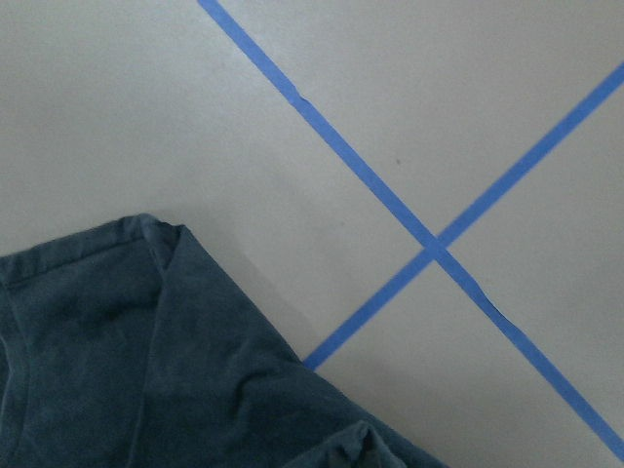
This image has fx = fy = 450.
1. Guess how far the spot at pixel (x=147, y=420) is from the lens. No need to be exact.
around 284 millimetres
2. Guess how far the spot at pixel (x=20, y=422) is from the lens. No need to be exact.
around 297 millimetres
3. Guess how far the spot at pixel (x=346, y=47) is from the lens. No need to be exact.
around 302 millimetres
